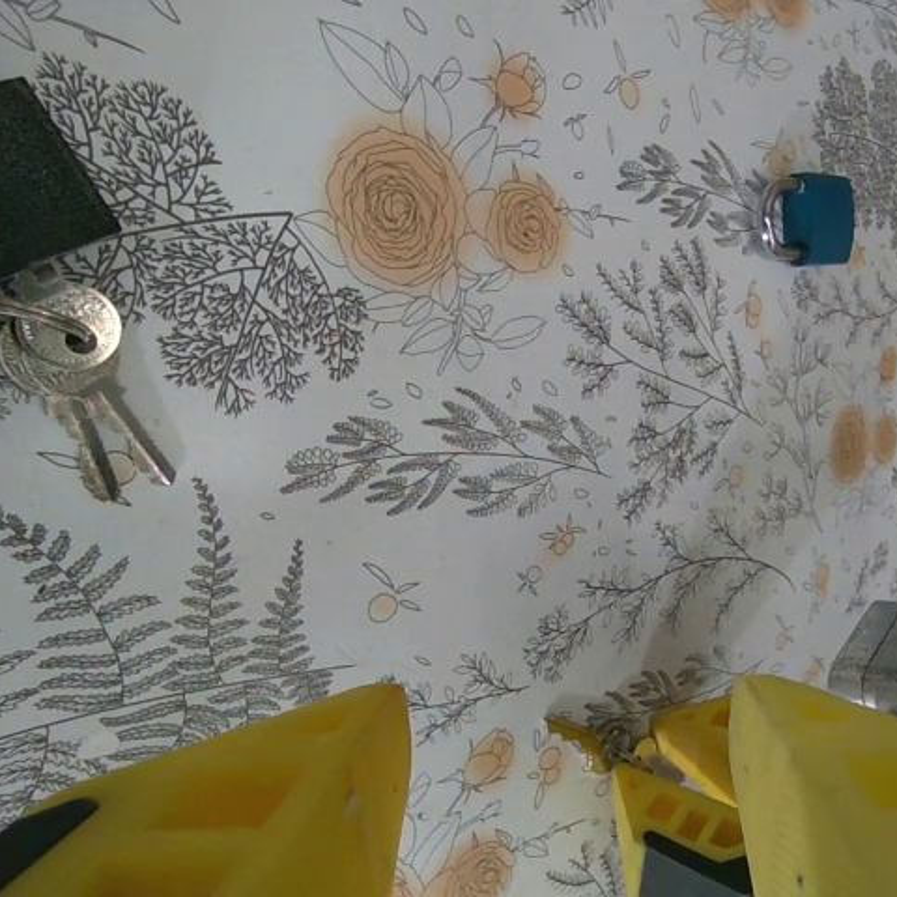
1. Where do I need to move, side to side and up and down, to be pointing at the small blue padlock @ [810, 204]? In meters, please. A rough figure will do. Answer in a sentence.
Relative to where the gripper currently aims, the small blue padlock @ [810, 204] lies 0.10 m right and 0.03 m up.
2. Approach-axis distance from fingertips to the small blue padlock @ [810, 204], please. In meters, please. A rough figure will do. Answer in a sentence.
The axial distance from the jaws to the small blue padlock @ [810, 204] is 0.24 m.
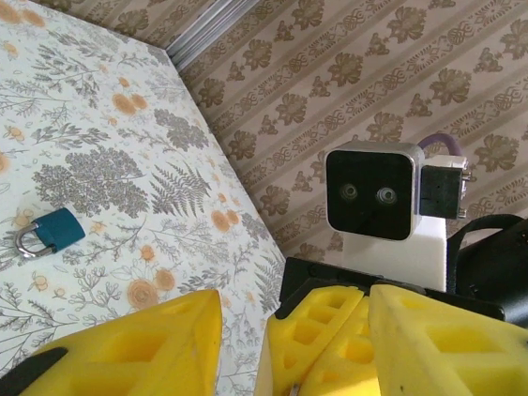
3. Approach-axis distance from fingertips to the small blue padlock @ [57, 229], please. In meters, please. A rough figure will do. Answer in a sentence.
The axial distance from the jaws to the small blue padlock @ [57, 229] is 0.22 m.
